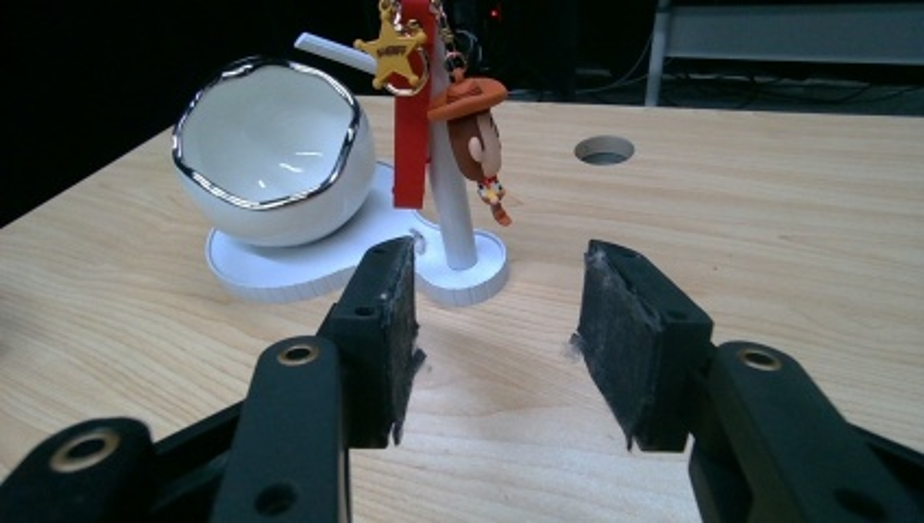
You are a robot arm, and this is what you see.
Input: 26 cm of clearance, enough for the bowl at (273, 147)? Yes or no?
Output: Yes.
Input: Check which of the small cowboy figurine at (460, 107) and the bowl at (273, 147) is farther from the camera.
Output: The bowl.
